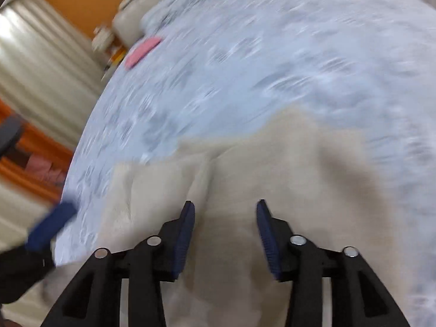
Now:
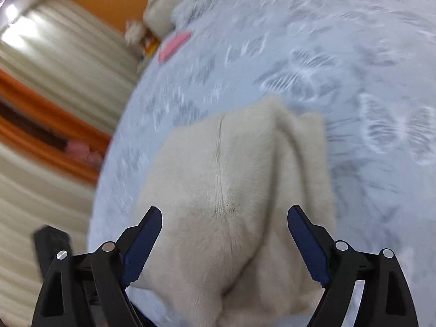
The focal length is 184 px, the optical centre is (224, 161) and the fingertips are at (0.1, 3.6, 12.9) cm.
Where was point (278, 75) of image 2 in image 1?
[285, 79]
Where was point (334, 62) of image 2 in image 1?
[354, 68]
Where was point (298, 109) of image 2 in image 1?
[322, 121]
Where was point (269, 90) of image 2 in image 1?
[276, 96]
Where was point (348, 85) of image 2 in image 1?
[374, 94]
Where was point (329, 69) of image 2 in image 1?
[349, 76]
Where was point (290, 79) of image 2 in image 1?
[302, 85]
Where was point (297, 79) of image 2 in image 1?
[312, 86]
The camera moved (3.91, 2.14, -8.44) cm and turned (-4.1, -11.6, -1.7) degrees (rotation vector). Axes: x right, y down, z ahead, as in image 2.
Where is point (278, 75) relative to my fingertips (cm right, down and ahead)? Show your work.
In image 1: (285, 79)
Lens distortion: large, but it has little effect on this depth
With the camera's turn undone = (285, 79) rotated by (4.1, 11.6, 1.7) degrees = (336, 56)
Parallax in x = 336 - 278 = 58 px
Pixels from centre = 336 - 224 = 112 px
Depth = (focal length * move right - pixels from centre * move ahead) / parallax = (184 * 3.91 - 112 * (-8.44)) / 58 = (719.44 - (-945.28)) / 58 = 1664.72 / 58 = 28.7 cm
Right of the camera ≈ 9.4 cm
Down from the camera ≈ -15.2 cm
Offset = (right, down, depth) - fingertips = (9.4, -15.2, 28.7) - (0.1, 3.6, 12.9) = (9.3, -18.8, 15.8) cm
Would closing now pinch that exact spot? no
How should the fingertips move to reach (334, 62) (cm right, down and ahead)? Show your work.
In image 1: (354, 68)
Lens distortion: too large to triangulate
Depth ≈ 21.3 cm
Right of the camera ≈ 16.9 cm
Down from the camera ≈ -15.1 cm
Offset = (right, down, depth) - fingertips = (16.9, -15.1, 21.3) - (0.1, 3.6, 12.9) = (16.8, -18.7, 8.4) cm
Would closing now pinch that exact spot? no
